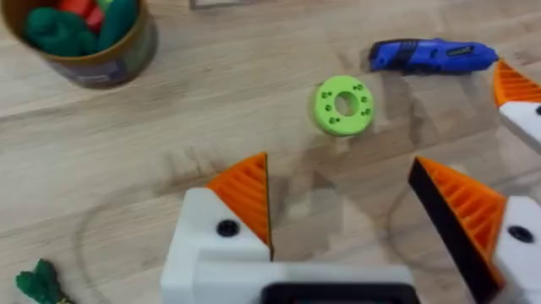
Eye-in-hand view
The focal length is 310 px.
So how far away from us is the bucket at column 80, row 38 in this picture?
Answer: ~33.5 centimetres
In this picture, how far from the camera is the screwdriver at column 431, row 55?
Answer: ~46.0 centimetres
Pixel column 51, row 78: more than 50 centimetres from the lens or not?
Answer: No
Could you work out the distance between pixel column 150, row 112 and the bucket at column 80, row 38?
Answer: ~11.3 centimetres
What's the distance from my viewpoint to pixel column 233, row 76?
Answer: ~44.0 centimetres
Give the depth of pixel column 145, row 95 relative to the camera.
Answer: ~41.3 centimetres
